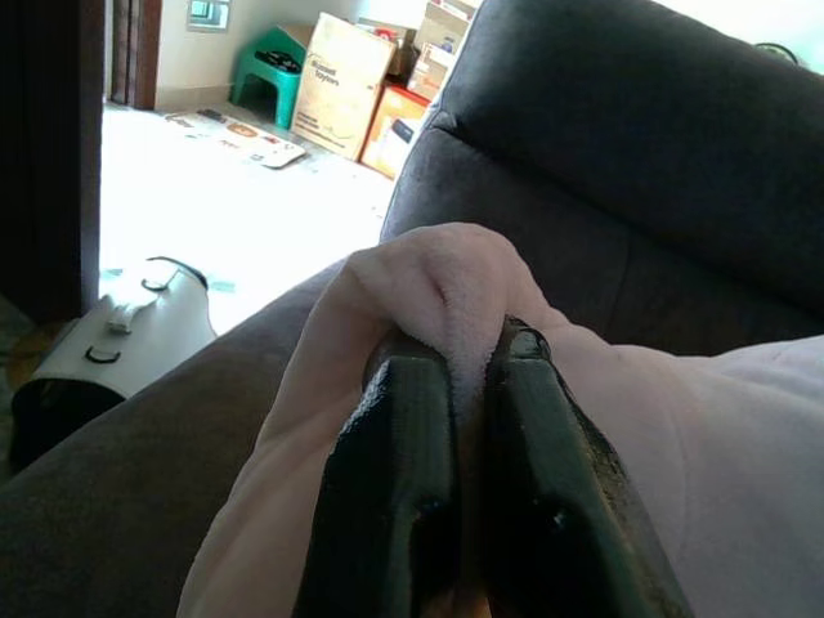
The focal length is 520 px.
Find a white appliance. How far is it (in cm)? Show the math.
Position in the image: (117, 339)
Endpoints: (11, 413), (206, 280)
Size in the image = √((206 − 11)² + (413 − 280)²) = 236 px
True size ≈ 39.3 cm
Distance from the camera = focal length × true size / size in the image = 520 × 39.3 / 236 = 86.6 cm
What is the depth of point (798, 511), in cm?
10.2
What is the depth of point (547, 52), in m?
0.534
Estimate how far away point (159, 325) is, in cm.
87.9
